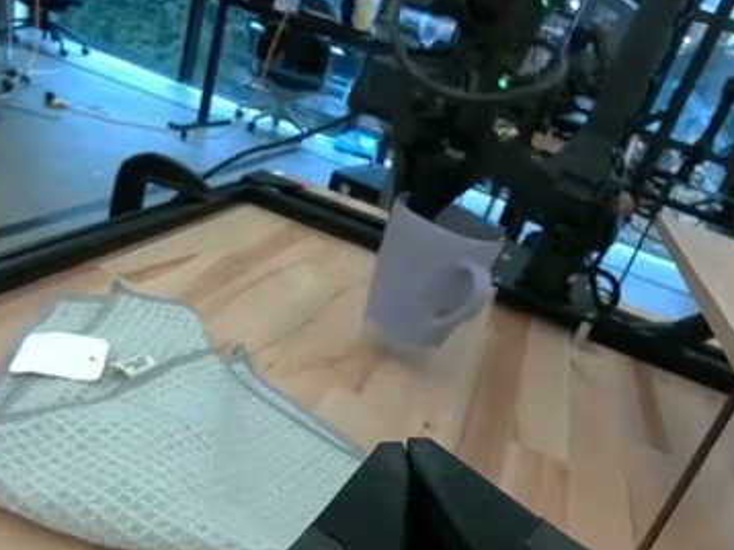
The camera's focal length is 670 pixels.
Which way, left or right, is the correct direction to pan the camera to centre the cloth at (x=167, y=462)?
left

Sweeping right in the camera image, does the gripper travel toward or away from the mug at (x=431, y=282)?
toward

